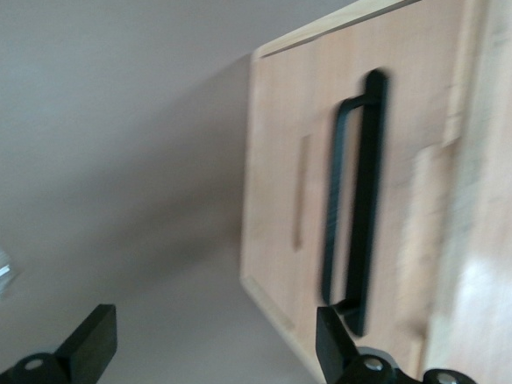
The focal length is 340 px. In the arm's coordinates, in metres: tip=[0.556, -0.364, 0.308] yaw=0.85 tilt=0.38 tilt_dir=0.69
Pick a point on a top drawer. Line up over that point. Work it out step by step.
Top drawer: pixel (307, 207)
Where the gripper would land: (142, 179)
Error right in the image ≈ 0.132 m
Error up in the image ≈ -0.006 m
Image right, in the arm's axes = (cos(yaw), sin(yaw)) = (cos(0.85), sin(0.85)) = (0.660, 0.751)
Image up, in the arm's axes = (-sin(yaw), cos(yaw)) = (-0.751, 0.660)
Move = error right × image right + error up × image up = 0.132 × (0.660, 0.751) + (-0.006) × (-0.751, 0.660) = (0.092, 0.095) m
Goal = tip + move = (0.556, -0.364) + (0.092, 0.095) = (0.648, -0.269) m
Length of the move = √(0.092² + 0.095²) = 0.132 m
Already lined up (within 0.02 m)? 0.132 ≥ 0.02, so no
